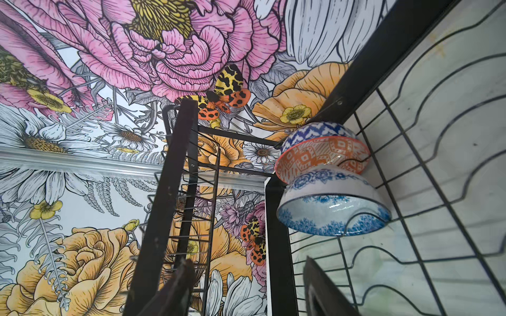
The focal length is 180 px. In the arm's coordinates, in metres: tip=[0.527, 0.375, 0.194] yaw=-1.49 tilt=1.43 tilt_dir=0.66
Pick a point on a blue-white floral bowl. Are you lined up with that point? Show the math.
Blue-white floral bowl: at (334, 208)
Spot straight below the gripper: (467, 270)
Offset right in the image ≈ -0.115 m
Offset up in the image ≈ 0.076 m
Image right, in the arm's axes = (cos(yaw), sin(yaw)) = (cos(-1.49), sin(-1.49)) = (0.081, -0.997)
Image up, in the arm's axes = (-sin(yaw), cos(yaw)) = (0.997, 0.081)
Move = offset right × image right + offset up × image up = -0.115 × (0.081, -0.997) + 0.076 × (0.997, 0.081) = (0.066, 0.121) m
New position = tip + move = (0.527, 0.375) + (0.066, 0.121) = (0.593, 0.496) m
Distance to move = √(0.066² + 0.121²) = 0.138 m
Lined up (within 0.02 m)? 0.138 ≥ 0.02, so no
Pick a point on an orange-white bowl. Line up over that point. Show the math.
Orange-white bowl: at (320, 158)
Spot straight below the gripper: (467, 270)
Offset right in the image ≈ -0.042 m
Offset up in the image ≈ 0.103 m
Image right, in the arm's axes = (cos(yaw), sin(yaw)) = (cos(-1.49), sin(-1.49)) = (0.081, -0.997)
Image up, in the arm's axes = (-sin(yaw), cos(yaw)) = (0.997, 0.081)
Move = offset right × image right + offset up × image up = -0.042 × (0.081, -0.997) + 0.103 × (0.997, 0.081) = (0.099, 0.050) m
New position = tip + move = (0.527, 0.375) + (0.099, 0.050) = (0.626, 0.425) m
Distance to move = √(0.099² + 0.050²) = 0.111 m
Lined up before the move (within 0.02 m)? 0.111 ≥ 0.02, so no
